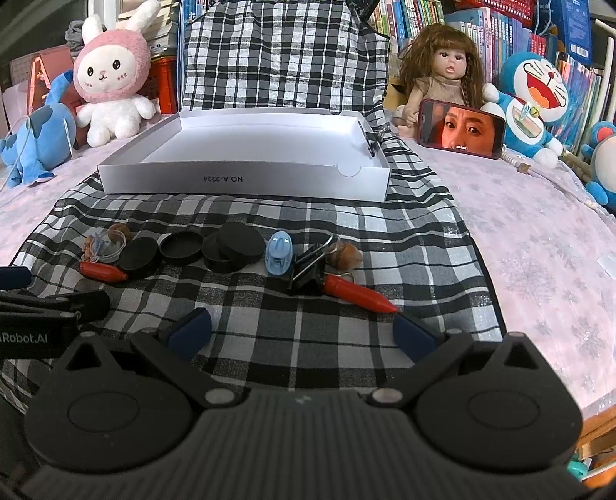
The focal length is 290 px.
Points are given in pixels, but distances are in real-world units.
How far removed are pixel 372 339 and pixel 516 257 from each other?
16.6 centimetres

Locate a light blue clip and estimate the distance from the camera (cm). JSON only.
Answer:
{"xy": [279, 253], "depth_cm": 18.4}

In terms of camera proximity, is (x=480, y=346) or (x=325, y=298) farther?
(x=325, y=298)

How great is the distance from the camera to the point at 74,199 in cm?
24.0

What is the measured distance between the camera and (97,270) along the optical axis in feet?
0.544

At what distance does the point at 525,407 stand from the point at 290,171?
23.3 cm

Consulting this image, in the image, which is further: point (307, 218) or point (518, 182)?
point (518, 182)

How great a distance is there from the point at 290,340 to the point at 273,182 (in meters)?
0.149

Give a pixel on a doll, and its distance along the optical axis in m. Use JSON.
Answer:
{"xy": [443, 69], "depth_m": 0.390}

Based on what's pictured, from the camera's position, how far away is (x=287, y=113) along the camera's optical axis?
41.9cm

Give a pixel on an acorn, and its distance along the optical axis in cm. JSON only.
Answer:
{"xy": [345, 254], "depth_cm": 18.3}

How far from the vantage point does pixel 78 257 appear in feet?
0.603

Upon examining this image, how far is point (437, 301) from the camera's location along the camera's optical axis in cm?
17.0

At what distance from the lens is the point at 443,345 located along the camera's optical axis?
7.5 centimetres

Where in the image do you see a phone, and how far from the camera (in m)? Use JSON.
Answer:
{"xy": [459, 129], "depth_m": 0.394}

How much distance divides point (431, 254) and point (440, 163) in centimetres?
22.3

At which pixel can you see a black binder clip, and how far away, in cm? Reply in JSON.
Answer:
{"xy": [308, 274], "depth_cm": 17.2}

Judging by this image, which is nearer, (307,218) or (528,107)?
(307,218)

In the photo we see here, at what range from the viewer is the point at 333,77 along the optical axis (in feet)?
1.546

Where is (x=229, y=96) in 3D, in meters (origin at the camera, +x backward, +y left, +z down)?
(-0.482, 0.144, -0.283)

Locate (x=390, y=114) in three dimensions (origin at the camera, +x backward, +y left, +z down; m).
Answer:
(-0.496, -0.165, -0.252)

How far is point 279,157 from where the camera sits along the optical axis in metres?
0.324

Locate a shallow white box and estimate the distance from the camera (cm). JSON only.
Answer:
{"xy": [242, 179], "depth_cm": 24.8}
